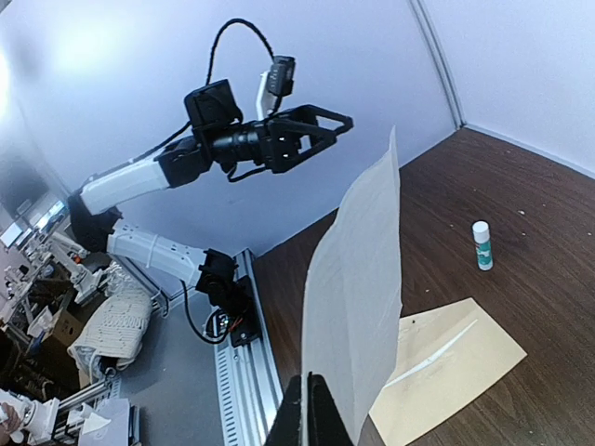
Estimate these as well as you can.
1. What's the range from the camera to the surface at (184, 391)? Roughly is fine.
553 mm
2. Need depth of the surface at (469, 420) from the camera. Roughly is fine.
298 mm
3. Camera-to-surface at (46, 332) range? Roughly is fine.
2005 mm
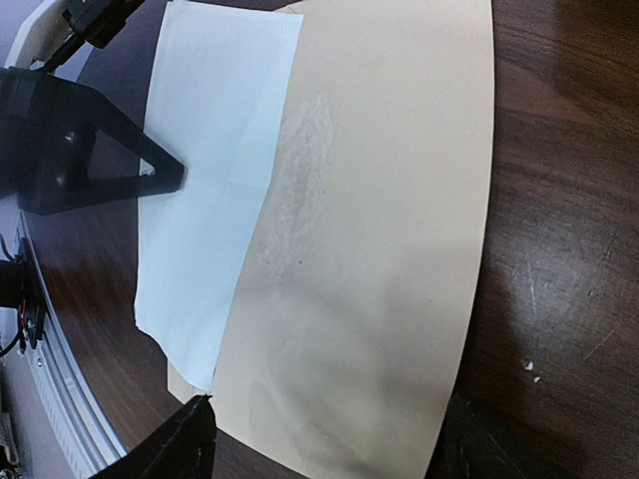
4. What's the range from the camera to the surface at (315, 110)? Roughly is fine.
138 mm
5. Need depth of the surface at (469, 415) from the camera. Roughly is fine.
76 mm
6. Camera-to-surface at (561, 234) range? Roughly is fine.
87 mm
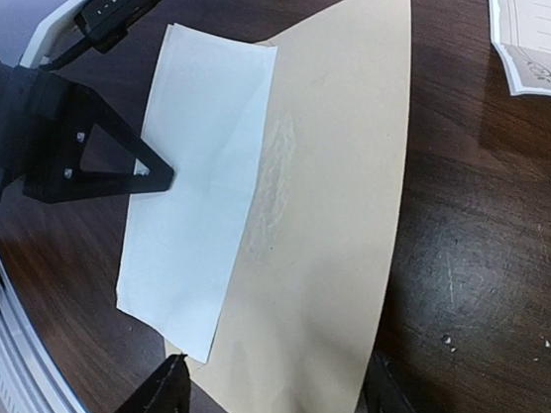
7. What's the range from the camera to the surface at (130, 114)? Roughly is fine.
251 mm
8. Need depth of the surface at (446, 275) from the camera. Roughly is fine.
136 mm
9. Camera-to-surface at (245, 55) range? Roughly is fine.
205 mm
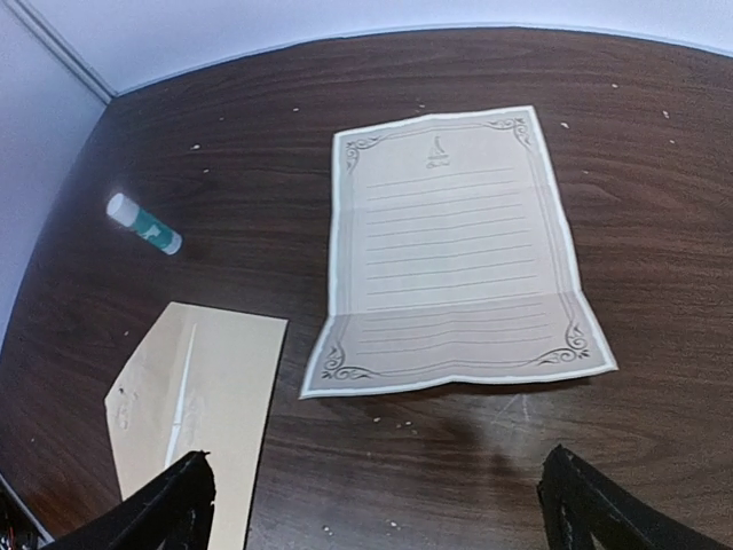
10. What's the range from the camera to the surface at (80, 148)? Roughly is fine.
617 mm
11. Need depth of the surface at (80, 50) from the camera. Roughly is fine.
522 mm
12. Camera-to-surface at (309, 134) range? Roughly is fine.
380 mm
